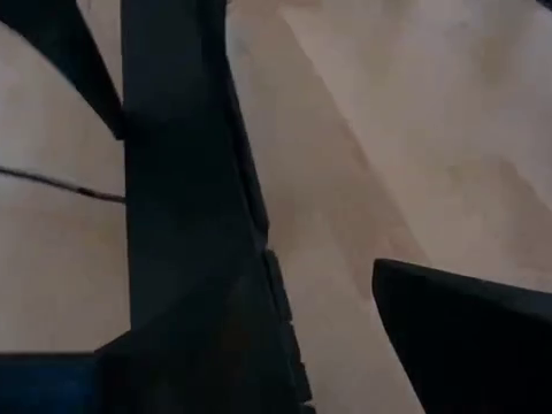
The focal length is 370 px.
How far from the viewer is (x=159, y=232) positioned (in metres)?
0.155

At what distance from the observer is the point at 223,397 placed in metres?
0.076

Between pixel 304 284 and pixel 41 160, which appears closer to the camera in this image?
pixel 304 284

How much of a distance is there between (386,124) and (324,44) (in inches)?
4.19

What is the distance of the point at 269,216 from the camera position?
0.695ft

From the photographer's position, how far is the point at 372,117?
0.262 meters

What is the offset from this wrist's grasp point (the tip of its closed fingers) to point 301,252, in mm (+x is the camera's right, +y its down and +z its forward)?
(2, 4, 89)

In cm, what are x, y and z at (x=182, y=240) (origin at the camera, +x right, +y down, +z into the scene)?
(-3.7, 1.4, 14.9)

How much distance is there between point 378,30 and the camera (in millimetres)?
329

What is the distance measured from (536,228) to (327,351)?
5.50 inches

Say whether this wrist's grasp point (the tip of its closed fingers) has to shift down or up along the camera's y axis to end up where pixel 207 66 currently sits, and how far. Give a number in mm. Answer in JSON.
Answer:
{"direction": "up", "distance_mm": 88}

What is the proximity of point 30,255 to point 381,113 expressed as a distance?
9.25 inches

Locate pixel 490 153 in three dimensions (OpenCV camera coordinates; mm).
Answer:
(140, -35, 240)

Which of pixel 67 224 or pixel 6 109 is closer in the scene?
pixel 67 224

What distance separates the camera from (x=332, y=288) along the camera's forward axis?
187 millimetres

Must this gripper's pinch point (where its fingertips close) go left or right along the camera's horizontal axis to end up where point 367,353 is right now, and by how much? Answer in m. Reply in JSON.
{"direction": "right", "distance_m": 0.030}

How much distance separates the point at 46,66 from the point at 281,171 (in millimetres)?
216

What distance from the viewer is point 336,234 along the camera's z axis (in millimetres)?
205

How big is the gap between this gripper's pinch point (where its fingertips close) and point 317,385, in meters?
0.077

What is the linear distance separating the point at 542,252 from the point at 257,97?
0.671ft

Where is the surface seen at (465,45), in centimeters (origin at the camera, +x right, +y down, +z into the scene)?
(16.2, -13.9, 31.6)

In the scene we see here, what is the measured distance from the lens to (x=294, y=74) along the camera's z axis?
11.45 inches

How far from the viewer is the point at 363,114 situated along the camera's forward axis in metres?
0.263

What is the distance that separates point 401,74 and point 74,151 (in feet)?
0.806

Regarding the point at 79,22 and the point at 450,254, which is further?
the point at 450,254

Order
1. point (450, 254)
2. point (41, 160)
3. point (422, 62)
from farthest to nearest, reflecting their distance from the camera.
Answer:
point (422, 62), point (41, 160), point (450, 254)

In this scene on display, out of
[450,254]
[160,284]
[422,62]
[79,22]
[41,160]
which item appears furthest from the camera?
[422,62]
